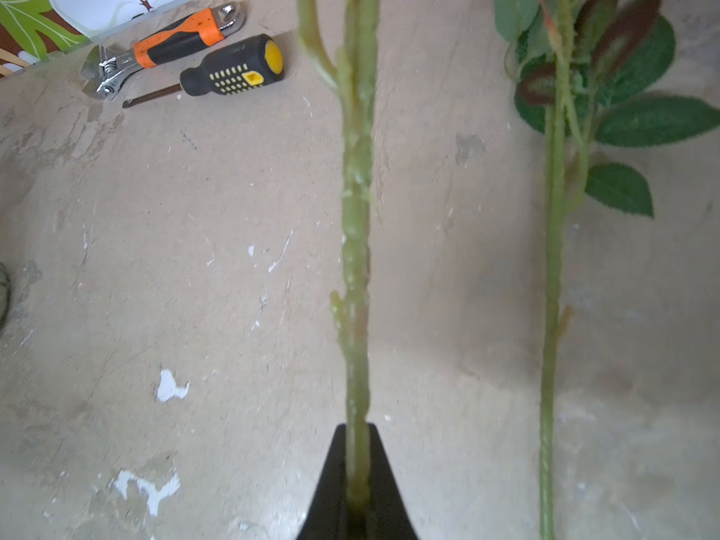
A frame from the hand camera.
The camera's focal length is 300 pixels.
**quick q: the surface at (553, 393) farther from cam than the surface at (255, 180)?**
No.

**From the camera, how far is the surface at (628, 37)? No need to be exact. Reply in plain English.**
Depth: 12 centimeters.

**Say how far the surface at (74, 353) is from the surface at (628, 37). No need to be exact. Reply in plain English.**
Estimated: 41 centimeters.

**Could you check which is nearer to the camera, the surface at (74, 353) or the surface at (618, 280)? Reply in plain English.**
The surface at (618, 280) is closer to the camera.

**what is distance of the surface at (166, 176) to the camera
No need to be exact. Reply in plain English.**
About 25 centimeters from the camera.

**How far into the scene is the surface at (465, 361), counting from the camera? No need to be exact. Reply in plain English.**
About 16 centimeters from the camera.

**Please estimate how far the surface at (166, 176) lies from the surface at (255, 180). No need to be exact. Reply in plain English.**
approx 10 centimeters

